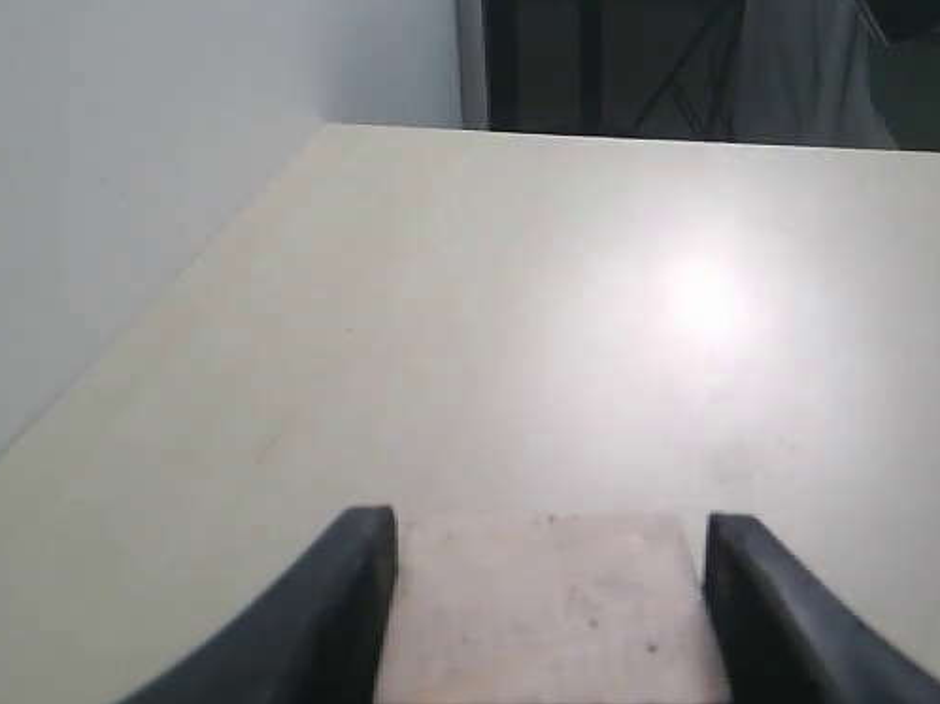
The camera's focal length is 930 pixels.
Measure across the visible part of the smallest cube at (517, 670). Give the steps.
Actual span: about 3.6 cm
Edges: (380, 670), (723, 670)
Span in the image = 723 - 380 = 343 px
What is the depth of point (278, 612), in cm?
8.8
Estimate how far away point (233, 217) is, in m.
0.732
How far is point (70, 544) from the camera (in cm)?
45.0
